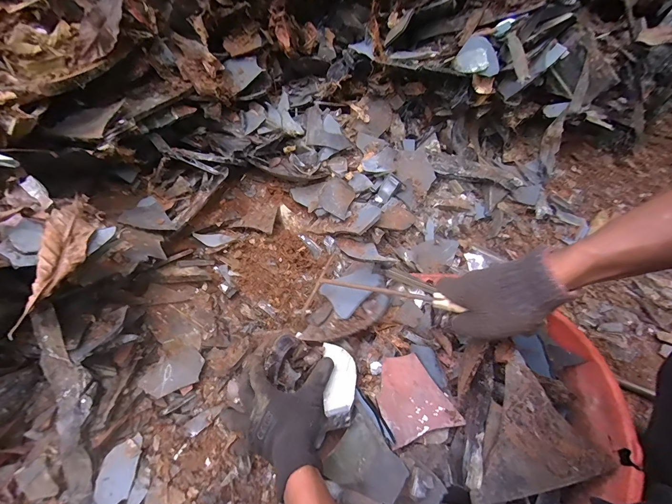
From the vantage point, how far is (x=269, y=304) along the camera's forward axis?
2.050 feet

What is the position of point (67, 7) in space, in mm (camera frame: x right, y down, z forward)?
(-459, -418, 536)

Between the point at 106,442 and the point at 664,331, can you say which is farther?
the point at 664,331

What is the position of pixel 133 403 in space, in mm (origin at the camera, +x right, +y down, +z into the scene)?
(-313, 234, 483)

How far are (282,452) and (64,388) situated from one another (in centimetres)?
33.5

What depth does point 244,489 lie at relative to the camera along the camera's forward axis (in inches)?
17.71

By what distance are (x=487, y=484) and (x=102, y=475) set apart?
502mm

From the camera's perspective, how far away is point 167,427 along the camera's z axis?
474 millimetres

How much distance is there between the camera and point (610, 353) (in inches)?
22.05

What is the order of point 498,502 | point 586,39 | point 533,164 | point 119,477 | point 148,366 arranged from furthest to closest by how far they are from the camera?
point 533,164
point 586,39
point 148,366
point 119,477
point 498,502

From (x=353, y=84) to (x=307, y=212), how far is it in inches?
16.17

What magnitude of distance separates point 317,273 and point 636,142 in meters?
0.852

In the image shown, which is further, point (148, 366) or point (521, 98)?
point (521, 98)

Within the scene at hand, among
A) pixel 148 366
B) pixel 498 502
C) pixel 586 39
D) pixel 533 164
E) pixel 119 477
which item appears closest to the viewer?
pixel 498 502

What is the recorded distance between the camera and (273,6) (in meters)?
0.751

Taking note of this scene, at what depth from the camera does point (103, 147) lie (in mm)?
498

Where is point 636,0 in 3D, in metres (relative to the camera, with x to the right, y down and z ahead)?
(0.615, -0.516, 0.642)

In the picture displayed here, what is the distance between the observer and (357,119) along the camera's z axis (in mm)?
799

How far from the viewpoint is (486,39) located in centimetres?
63.6

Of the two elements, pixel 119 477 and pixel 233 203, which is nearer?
pixel 119 477

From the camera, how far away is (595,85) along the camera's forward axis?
683 millimetres

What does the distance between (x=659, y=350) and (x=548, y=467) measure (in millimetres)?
391

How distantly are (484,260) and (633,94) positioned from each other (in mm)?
480
